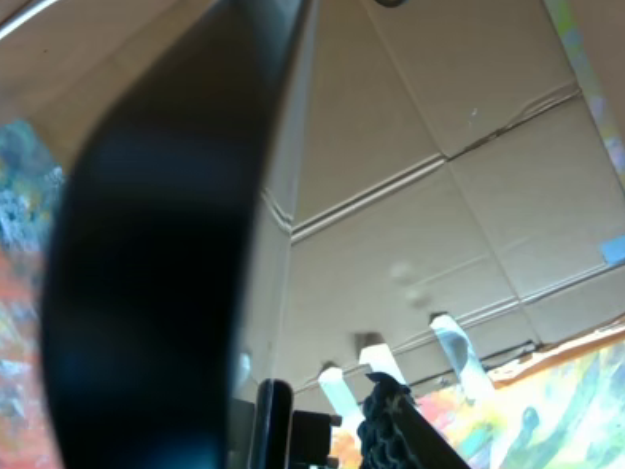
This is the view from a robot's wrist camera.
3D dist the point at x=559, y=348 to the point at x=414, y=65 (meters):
0.59
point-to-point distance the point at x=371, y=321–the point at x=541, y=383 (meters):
0.35
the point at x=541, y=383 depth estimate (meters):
1.05
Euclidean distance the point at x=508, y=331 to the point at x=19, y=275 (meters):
0.98
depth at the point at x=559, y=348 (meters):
1.01
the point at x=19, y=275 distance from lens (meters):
1.02
